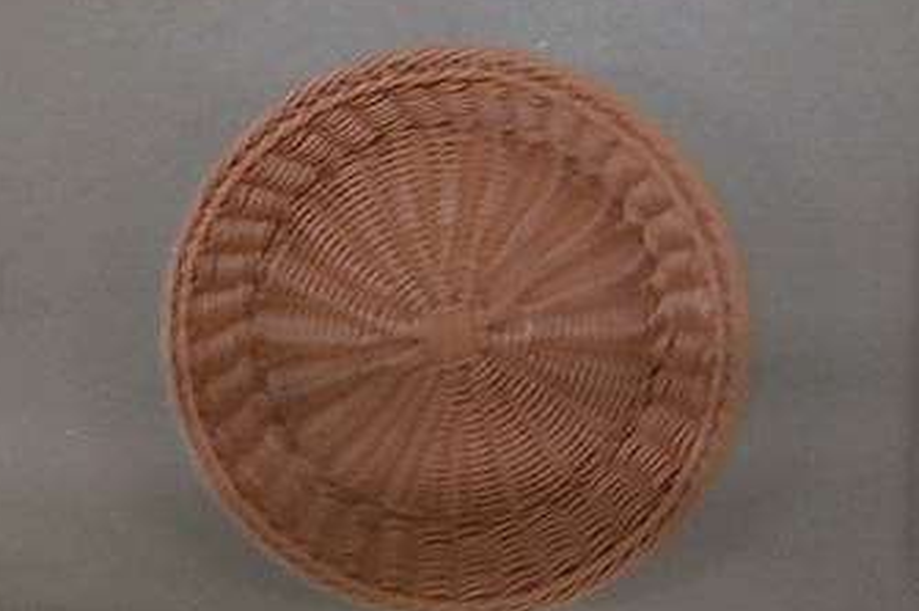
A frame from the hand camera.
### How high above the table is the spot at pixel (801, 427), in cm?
0.0 cm

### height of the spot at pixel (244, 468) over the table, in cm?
4.0 cm

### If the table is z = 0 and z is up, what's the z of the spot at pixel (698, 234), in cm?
6.0 cm

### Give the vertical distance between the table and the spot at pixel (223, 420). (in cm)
4.1 cm

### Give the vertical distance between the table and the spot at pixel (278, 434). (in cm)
1.8 cm

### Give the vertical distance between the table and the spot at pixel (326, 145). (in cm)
2.9 cm

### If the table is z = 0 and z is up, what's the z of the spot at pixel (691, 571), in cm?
0.0 cm

